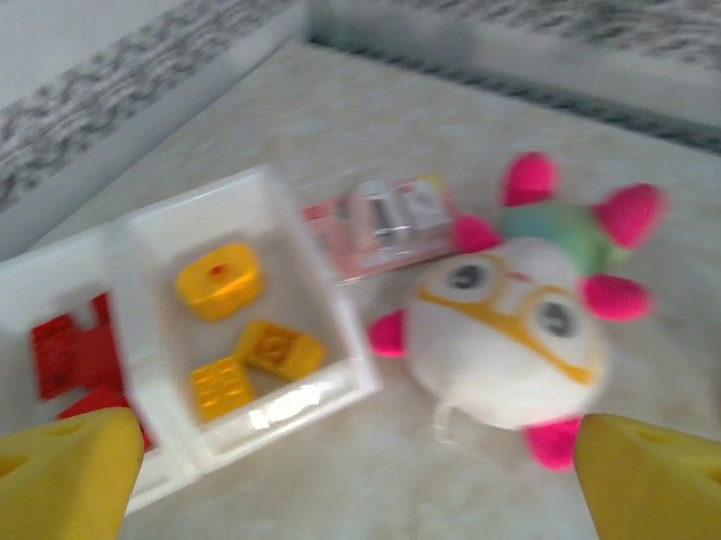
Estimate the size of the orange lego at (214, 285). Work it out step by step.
True size: about 6.2 cm
Edge pixels: (185, 303), (258, 260)
Size in the image = sqrt((258 - 185)^2 + (303 - 260)^2) = 85 px
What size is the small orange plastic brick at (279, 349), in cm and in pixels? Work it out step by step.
True size: about 5.9 cm
Edge pixels: (243, 335), (319, 365)
Size in the image = sqrt((319 - 243)^2 + (365 - 335)^2) = 82 px
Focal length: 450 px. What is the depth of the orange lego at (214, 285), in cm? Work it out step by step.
Distance = focal length * true size / size in the image = 450 * 6.2 / 85 = 32.8 cm
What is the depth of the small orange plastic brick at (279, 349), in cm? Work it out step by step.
Distance = focal length * true size / size in the image = 450 * 5.9 / 82 = 32.4 cm
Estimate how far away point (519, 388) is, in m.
0.236
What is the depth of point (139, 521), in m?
0.273
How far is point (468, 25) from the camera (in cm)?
52.8
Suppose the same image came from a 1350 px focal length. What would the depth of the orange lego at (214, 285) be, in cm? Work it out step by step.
Distance = focal length * true size / size in the image = 1350 * 6.2 / 85 = 98.5 cm
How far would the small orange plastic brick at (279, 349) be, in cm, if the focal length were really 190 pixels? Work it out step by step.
Distance = focal length * true size / size in the image = 190 * 5.9 / 82 = 13.7 cm
